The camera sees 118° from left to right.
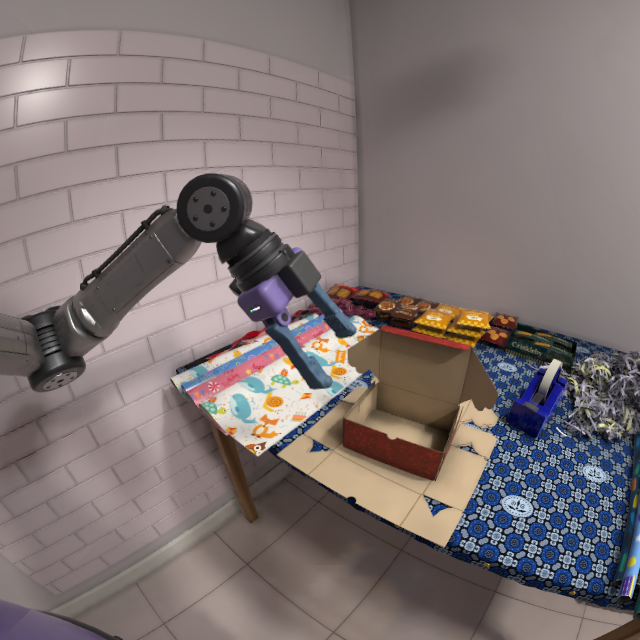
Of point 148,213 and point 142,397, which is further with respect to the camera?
point 142,397

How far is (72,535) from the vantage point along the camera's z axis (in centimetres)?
54.5

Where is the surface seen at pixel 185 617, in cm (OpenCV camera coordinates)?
(-45.2, 100.0, 63.5)

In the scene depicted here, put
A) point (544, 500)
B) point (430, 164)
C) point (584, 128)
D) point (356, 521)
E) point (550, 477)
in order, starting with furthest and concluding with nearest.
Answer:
point (356, 521) → point (430, 164) → point (584, 128) → point (550, 477) → point (544, 500)

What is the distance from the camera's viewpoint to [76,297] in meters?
0.294

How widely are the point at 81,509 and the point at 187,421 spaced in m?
0.441

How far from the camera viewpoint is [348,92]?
1.011 meters

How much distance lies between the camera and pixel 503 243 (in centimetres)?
91.7

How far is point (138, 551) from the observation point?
73.9 cm

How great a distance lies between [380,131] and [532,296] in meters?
0.838

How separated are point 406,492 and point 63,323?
529mm

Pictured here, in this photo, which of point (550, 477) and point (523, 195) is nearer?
point (550, 477)

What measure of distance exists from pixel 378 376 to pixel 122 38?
0.948 m

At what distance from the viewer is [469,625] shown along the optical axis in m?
0.575

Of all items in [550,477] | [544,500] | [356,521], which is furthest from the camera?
[356,521]

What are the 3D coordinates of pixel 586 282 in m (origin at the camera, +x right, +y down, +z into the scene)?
(0.872, -0.123, 0.754)

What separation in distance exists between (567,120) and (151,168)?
3.914 ft

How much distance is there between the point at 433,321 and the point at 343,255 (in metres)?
0.506

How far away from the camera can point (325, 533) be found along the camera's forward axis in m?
1.006

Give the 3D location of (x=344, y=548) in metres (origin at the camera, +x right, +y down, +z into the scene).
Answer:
(0.091, 0.847, 0.940)

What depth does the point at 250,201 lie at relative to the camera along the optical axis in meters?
0.307

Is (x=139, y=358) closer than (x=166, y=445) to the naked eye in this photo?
Yes

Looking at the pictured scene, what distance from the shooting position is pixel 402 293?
125.4cm
